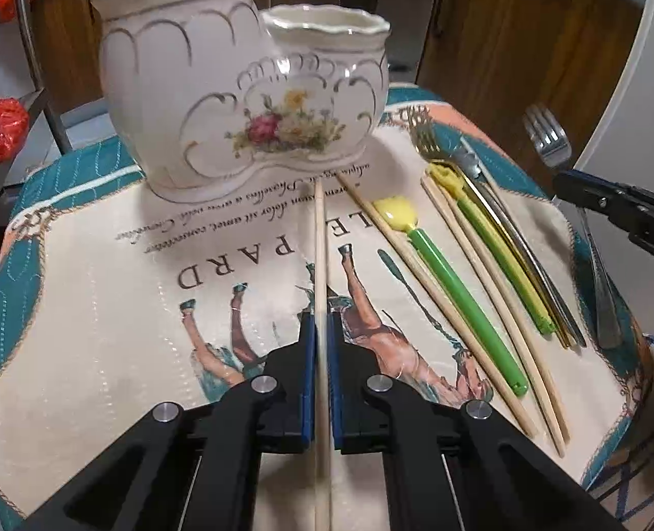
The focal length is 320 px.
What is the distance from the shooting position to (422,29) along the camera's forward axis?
0.511 metres

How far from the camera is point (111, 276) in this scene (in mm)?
138

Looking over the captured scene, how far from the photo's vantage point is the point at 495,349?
13.6 centimetres

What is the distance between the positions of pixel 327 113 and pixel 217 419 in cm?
15.2

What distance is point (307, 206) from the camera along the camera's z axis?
181 mm

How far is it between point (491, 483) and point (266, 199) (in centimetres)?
17.3

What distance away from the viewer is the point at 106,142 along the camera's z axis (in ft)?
0.640

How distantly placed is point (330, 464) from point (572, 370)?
0.143m

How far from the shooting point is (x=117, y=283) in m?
0.137

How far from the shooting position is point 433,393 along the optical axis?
12.5 centimetres

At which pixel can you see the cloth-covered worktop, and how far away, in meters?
[118,321], 0.126 meters

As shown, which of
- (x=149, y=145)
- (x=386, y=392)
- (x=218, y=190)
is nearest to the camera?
(x=386, y=392)

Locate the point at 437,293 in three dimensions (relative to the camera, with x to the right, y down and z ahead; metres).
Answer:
(0.056, 0.014, 0.153)

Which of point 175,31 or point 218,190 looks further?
point 218,190

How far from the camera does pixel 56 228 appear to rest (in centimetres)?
14.8

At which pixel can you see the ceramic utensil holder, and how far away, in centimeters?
(241, 86), 12.5 centimeters

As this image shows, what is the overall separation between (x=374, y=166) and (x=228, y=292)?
0.436 ft

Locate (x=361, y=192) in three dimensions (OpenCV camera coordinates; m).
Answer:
(0.022, -0.046, 0.194)

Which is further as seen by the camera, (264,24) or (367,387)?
(264,24)
